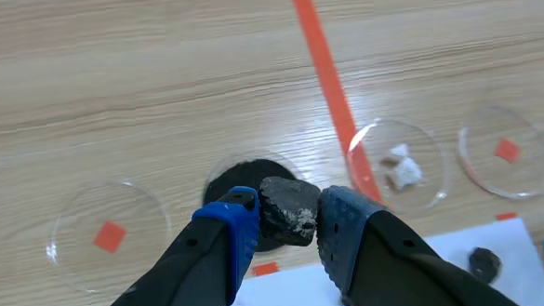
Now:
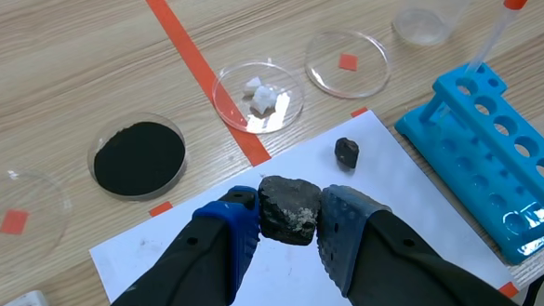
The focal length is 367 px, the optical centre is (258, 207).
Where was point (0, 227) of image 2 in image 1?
[94, 238]
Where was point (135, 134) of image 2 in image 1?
[255, 171]
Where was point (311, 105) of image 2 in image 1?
[454, 192]
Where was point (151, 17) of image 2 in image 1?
[299, 34]
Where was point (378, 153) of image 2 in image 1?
[516, 274]
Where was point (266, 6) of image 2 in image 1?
[428, 56]
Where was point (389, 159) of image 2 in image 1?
[528, 284]
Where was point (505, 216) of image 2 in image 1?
out of view
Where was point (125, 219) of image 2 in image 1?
hidden
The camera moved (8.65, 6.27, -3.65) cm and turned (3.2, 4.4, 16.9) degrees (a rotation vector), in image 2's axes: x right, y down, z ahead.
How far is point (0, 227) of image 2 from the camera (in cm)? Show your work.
Match in image 1: (94, 238)
Lens distortion: small
With the camera's turn undone = (94, 238) rotated by (-3.2, -4.4, -16.9) degrees = (78, 313)
Disparity in y = 313 - 227 = 86 px
Pixels from centre = 313 - 207 = 106 px
Depth = (focal length * move down - pixels from centre * move ahead) / disparity = (367 * 6.27 - 106 * (-3.65)) / 86 = (2301.09 - (-386.9)) / 86 = 2687.99 / 86 = 31.3 cm
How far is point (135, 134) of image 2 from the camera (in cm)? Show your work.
Match in image 1: (255, 171)
Lens distortion: small
With the camera's turn undone = (255, 171) rotated by (-3.2, -4.4, -16.9) degrees = (220, 198)
Disparity in x = 220 - 135 = 85 px
Pixels from centre = 220 - 258 = -38 px
Depth = (focal length * move right - pixels from centre * move ahead) / disparity = (367 * 8.65 - (-38) * (-3.65)) / 85 = (3174.55 - 138.7) / 85 = 3035.85 / 85 = 35.7 cm
